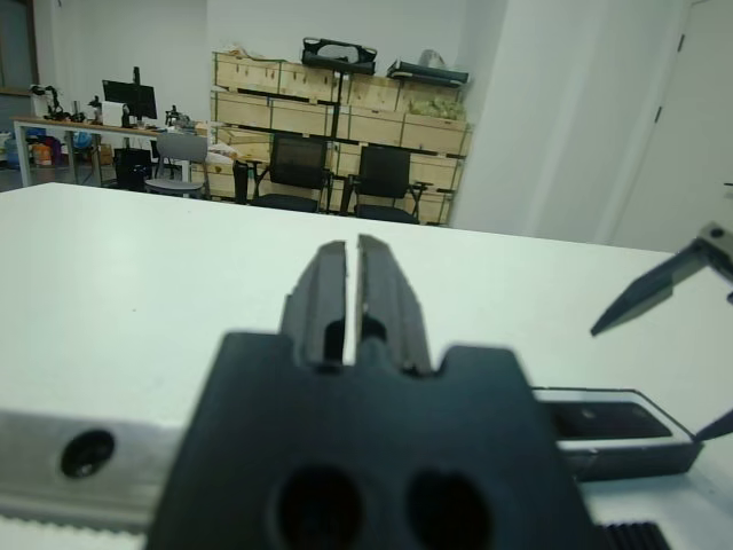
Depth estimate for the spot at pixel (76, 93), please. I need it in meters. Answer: 3.35 metres
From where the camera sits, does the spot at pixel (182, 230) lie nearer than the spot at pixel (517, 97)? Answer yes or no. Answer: Yes
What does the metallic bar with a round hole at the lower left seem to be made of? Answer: It seems to be made of silvery metal.
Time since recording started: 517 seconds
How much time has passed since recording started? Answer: 517 seconds
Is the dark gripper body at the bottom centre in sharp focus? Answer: No, it looks blurry.
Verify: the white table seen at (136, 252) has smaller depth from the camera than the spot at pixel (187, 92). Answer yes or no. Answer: Yes
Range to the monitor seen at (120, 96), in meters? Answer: 2.68 metres
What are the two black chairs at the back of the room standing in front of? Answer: Stacked wooden crates
